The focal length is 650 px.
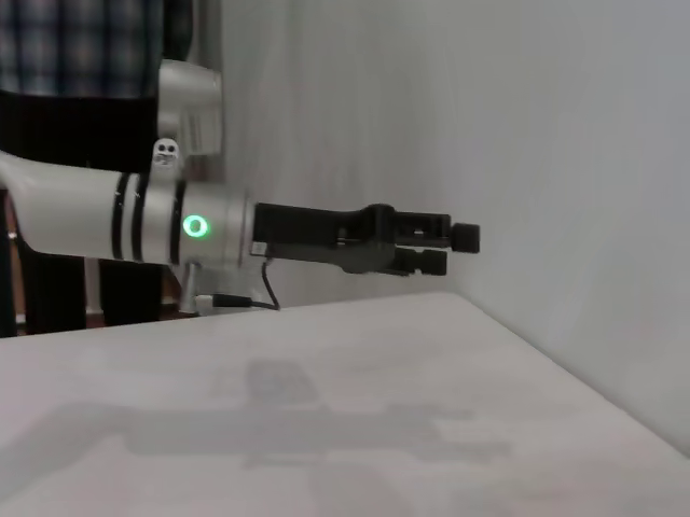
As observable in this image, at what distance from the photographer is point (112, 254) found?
36.6 cm

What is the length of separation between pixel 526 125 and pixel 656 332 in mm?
252

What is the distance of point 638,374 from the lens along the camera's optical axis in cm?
59.2

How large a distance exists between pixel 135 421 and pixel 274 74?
989 millimetres

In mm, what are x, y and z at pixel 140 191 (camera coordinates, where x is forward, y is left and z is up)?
(362, 117, 38)

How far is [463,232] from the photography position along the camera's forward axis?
1.255 ft

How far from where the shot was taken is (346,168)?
1099 mm

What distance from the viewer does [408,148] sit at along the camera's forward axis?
0.916 m

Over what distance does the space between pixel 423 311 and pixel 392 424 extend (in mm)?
240

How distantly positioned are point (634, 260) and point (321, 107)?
2.338ft

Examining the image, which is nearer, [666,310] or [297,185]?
[666,310]

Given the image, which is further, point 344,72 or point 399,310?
point 344,72

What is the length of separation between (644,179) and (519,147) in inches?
6.57

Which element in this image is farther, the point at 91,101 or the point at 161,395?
the point at 91,101

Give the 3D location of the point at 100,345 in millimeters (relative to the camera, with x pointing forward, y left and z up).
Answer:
(644, 246, -84)

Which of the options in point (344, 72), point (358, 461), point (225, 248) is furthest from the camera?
point (344, 72)

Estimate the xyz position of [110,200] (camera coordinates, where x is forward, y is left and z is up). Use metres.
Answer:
(0.355, 0.131, 0.032)

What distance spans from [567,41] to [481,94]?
0.459ft

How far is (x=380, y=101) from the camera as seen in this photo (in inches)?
38.38

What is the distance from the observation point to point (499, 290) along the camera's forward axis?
0.760 meters

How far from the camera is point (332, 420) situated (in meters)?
0.555

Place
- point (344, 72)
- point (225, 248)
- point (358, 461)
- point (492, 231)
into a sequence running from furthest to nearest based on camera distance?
1. point (344, 72)
2. point (492, 231)
3. point (358, 461)
4. point (225, 248)

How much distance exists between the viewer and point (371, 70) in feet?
3.249
